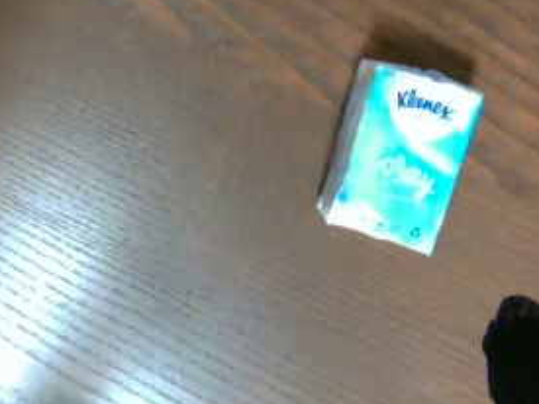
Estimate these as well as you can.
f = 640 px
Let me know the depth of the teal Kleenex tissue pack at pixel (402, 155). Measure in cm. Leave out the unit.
27.3

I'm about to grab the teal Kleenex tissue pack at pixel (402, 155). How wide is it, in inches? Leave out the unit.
2.2

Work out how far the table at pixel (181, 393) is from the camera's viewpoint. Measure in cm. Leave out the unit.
32.0

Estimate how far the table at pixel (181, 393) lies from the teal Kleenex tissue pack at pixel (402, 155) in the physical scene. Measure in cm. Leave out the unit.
16.2

